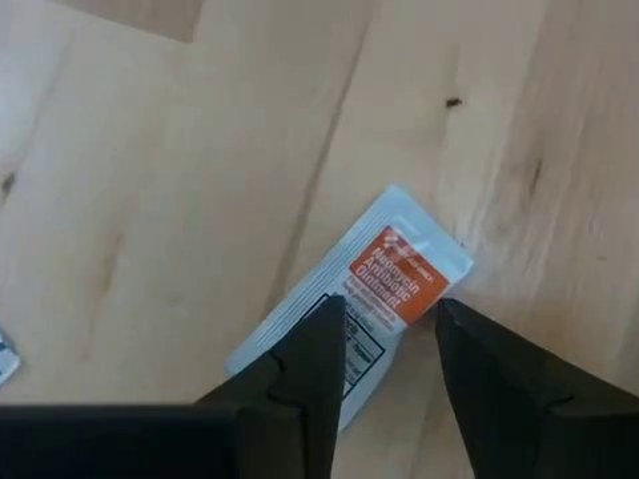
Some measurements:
1. So how far away from us is the spot at pixel column 511, row 141 in this picture, in centimetres? No need to be exact.
9 cm.
2. Which lies at the greater depth: the spot at pixel column 81, row 55 or the spot at pixel column 581, row 391?
The spot at pixel column 81, row 55.
3. Checking: how far is the spot at pixel column 23, row 36 from my camera right now, in centimetres? No need to be exact.
10 cm.
